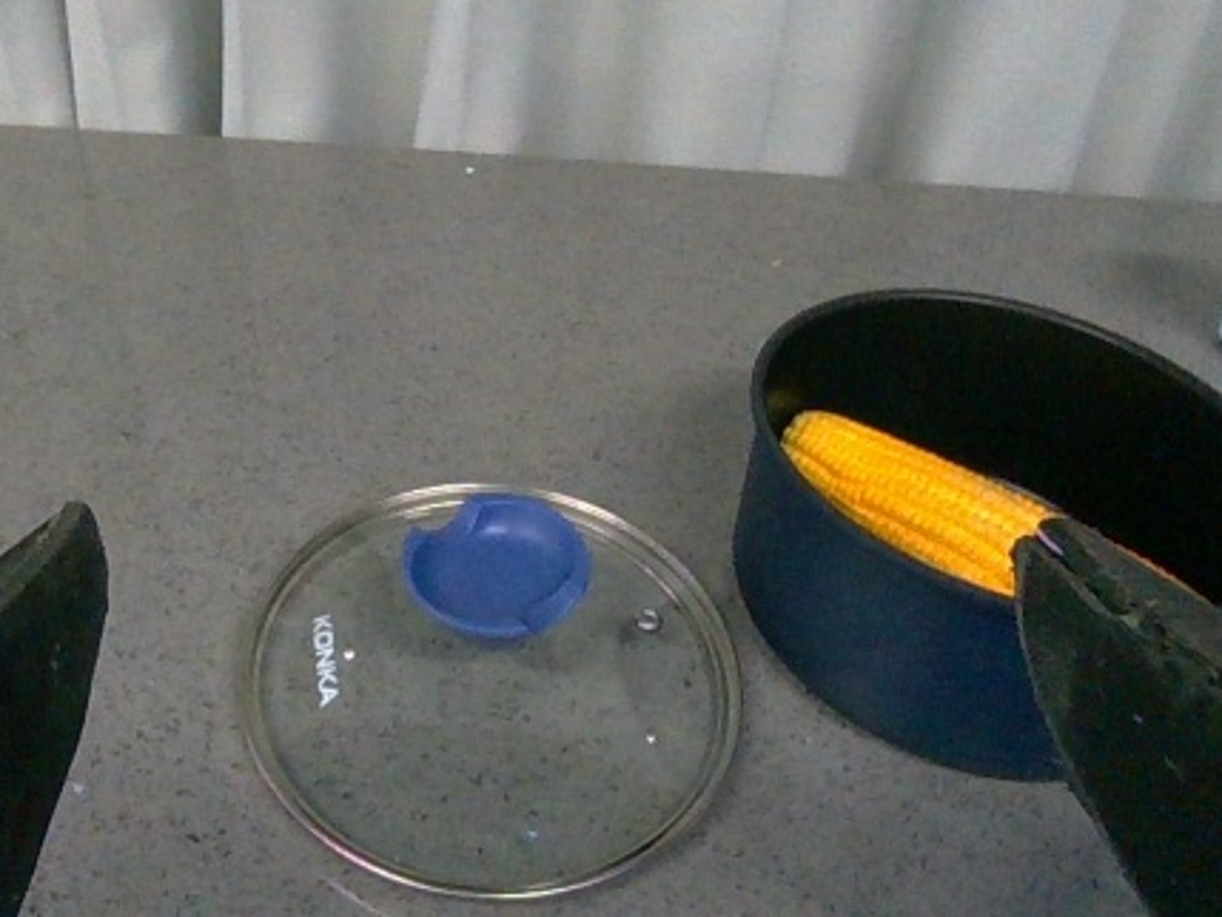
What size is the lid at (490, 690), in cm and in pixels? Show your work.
Actual size: about 16.4 cm
Edges: (249, 690), (739, 690)
Size in pixels = 739 - 249 = 490 px
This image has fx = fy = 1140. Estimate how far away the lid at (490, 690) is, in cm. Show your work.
Distance from the camera = focal length * actual size / size in pixels = 1140 * 16.4 / 490 = 38.2 cm
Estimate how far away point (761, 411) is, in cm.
38.3
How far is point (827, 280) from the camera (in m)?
0.62
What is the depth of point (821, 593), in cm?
36.0
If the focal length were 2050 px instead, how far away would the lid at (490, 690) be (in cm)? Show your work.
Distance from the camera = focal length * actual size / size in pixels = 2050 * 16.4 / 490 = 68.6 cm
